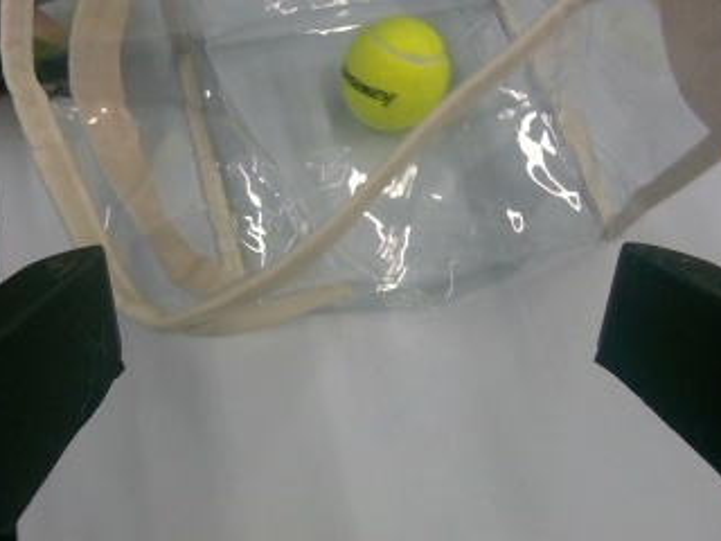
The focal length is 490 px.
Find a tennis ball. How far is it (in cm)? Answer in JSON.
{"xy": [395, 71], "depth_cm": 28.6}
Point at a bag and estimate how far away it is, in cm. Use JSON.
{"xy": [269, 213], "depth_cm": 31.7}
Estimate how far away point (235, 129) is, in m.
0.339
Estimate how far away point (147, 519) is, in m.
0.260
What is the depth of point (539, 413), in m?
0.282
